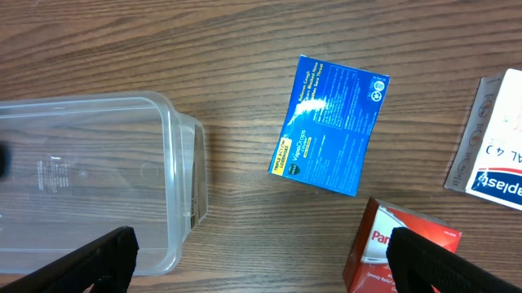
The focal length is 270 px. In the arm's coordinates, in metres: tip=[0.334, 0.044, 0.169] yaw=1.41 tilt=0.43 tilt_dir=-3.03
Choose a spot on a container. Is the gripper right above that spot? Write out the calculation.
Container: at (103, 150)
Where the gripper would land: (280, 175)
Offset right in the picture ≈ -0.203 m
Offset up in the picture ≈ 0.025 m
Picture right, in the arm's axes = (cos(yaw), sin(yaw)) = (cos(1.41), sin(1.41)) = (0.160, 0.987)
Picture up, in the arm's axes = (-sin(yaw), cos(yaw)) = (-0.987, 0.160)
Move = offset right × picture right + offset up × picture up = -0.203 × (0.160, 0.987) + 0.025 × (-0.987, 0.160) = (-0.057, -0.196) m
New position = tip + move = (0.334, 0.044) + (-0.057, -0.196) = (0.277, -0.152) m
Length of the move = √((-0.057)² + (-0.196)²) = 0.204 m
Lined up (within 0.02 m)? 0.204 ≥ 0.02, so no
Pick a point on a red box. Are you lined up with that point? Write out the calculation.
Red box: at (369, 277)
Where the gripper would land: (280, 175)
Offset right in the picture ≈ 0.080 m
Offset up in the picture ≈ -0.084 m
Picture right, in the arm's axes = (cos(yaw), sin(yaw)) = (cos(1.41), sin(1.41)) = (0.160, 0.987)
Picture up, in the arm's axes = (-sin(yaw), cos(yaw)) = (-0.987, 0.160)
Move = offset right × picture right + offset up × picture up = 0.080 × (0.160, 0.987) + (-0.084) × (-0.987, 0.160) = (0.096, 0.066) m
New position = tip + move = (0.334, 0.044) + (0.096, 0.066) = (0.430, 0.110) m
Length of the move = √(0.096² + 0.066²) = 0.116 m
Lined up (within 0.02 m)? 0.116 ≥ 0.02, so no
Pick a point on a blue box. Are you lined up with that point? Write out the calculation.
Blue box: at (338, 92)
Where the gripper would land: (280, 175)
Offset right in the picture ≈ 0.052 m
Offset up in the picture ≈ 0.080 m
Picture right, in the arm's axes = (cos(yaw), sin(yaw)) = (cos(1.41), sin(1.41)) = (0.160, 0.987)
Picture up, in the arm's axes = (-sin(yaw), cos(yaw)) = (-0.987, 0.160)
Move = offset right × picture right + offset up × picture up = 0.052 × (0.160, 0.987) + 0.080 × (-0.987, 0.160) = (-0.071, 0.064) m
New position = tip + move = (0.334, 0.044) + (-0.071, 0.064) = (0.263, 0.108) m
Length of the move = √((-0.071)² + 0.064²) = 0.096 m
Lined up (within 0.02 m)? 0.096 ≥ 0.02, so no
